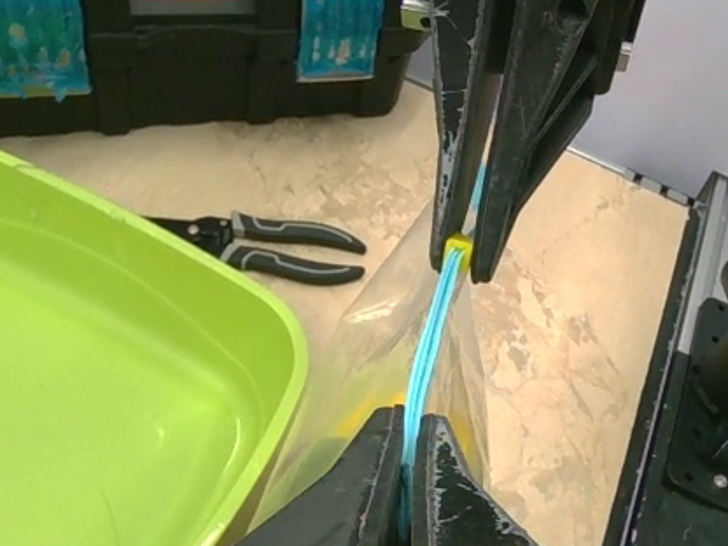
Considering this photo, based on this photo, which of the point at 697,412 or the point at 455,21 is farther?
the point at 697,412

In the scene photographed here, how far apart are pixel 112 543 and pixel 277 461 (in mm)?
109

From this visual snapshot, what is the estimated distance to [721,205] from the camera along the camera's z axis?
0.717 metres

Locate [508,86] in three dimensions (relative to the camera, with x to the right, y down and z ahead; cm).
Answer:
(4.0, -5.1, 20.7)

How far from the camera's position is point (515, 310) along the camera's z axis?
0.584 m

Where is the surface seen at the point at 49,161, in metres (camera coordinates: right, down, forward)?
(-0.239, -0.085, 0.613)

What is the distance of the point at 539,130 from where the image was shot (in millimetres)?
217

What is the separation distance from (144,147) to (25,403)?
0.252m

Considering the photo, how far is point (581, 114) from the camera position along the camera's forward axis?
0.816 ft

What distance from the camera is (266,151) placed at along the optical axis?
0.664 m

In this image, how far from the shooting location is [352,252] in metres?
0.597

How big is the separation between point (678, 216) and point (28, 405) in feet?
1.878

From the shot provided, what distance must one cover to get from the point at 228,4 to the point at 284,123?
0.137 m

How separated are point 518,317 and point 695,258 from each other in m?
0.205

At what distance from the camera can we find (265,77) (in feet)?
2.070

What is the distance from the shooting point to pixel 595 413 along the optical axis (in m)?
0.527

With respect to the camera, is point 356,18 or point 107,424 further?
point 356,18

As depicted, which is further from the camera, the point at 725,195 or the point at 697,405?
the point at 725,195

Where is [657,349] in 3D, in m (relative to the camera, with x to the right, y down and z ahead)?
(0.235, 0.061, 0.580)

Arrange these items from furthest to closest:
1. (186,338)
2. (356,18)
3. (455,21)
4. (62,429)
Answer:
1. (356,18)
2. (186,338)
3. (62,429)
4. (455,21)

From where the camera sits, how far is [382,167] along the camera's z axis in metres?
0.676

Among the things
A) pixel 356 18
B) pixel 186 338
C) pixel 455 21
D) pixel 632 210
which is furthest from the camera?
pixel 632 210

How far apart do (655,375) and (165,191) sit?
1.330ft
